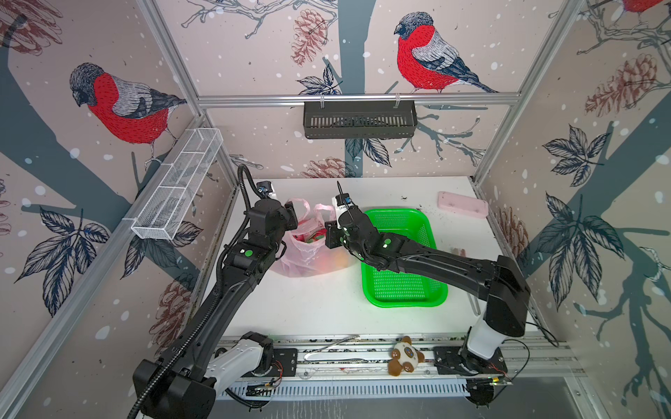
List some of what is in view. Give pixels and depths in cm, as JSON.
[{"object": "pink rectangular box", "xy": [468, 205], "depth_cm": 110.8}]
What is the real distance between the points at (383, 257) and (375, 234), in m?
0.063
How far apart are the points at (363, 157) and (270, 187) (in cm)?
64.8
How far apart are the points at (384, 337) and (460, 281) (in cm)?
43.5
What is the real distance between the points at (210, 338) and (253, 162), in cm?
88.8
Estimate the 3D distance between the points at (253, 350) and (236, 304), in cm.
16.0
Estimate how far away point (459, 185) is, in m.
1.223
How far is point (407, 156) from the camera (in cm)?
121.0
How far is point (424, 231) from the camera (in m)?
0.969
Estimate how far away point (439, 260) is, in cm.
51.1
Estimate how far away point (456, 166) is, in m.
1.242
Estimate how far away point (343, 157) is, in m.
1.208
